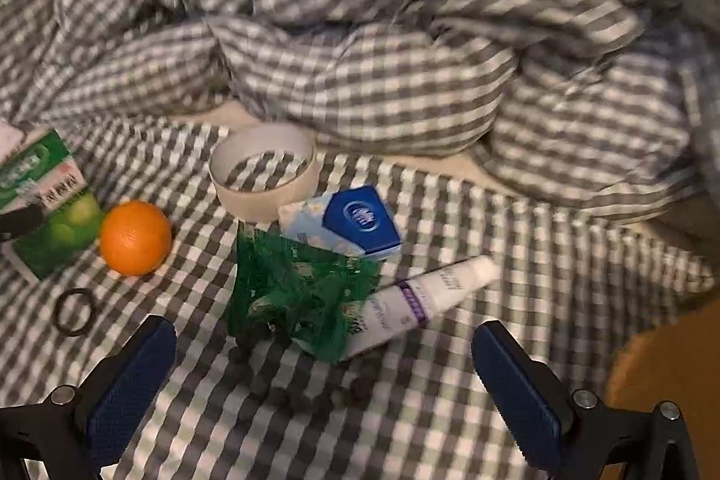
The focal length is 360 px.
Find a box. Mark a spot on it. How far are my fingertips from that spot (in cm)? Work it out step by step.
Where the fingertips would meet: pixel (328, 316), depth: about 12.9 cm
Box: pixel (346, 222), depth: about 23.3 cm
Ahead = object depth - fingertip depth = 23.3 - 12.9 = 10.4 cm
Right of the fingertips: about 1.3 cm
Down from the fingertips: about -3.3 cm
Total distance = sqrt(ahead^2 + right^2 + down^2) = sqrt(10.4^2 + 1.3^2 + (-3.3)^2) = 11.0 cm
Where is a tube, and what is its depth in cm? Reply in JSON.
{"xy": [407, 305], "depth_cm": 20.4}
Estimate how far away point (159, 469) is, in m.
0.146
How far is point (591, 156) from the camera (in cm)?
22.3
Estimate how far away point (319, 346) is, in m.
0.189
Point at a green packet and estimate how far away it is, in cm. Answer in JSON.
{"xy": [44, 175], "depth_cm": 19.8}
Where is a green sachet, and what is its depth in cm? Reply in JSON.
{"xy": [291, 284], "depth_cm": 19.5}
